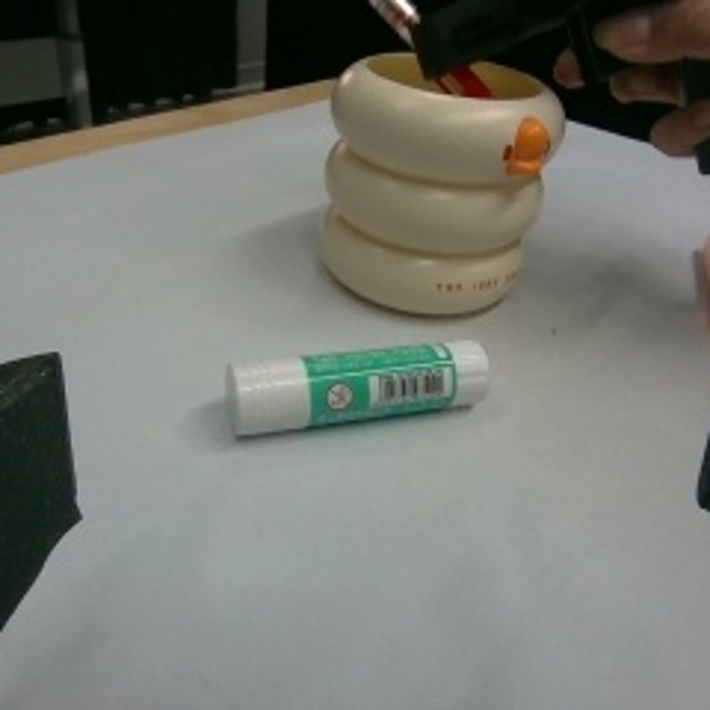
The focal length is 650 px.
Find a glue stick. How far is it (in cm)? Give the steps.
Pixel: (315, 391)
Edge pixels: (230, 401), (485, 367)
Apparent size = √((485 - 230)² + (401 - 367)²) = 257 px
Physical size ≈ 9.5 cm
Distance = focal length · physical size / apparent size = 650 · 9.5 / 257 = 24.0 cm
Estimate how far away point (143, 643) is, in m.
0.165
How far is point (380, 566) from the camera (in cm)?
19.1
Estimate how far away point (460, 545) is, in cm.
20.0
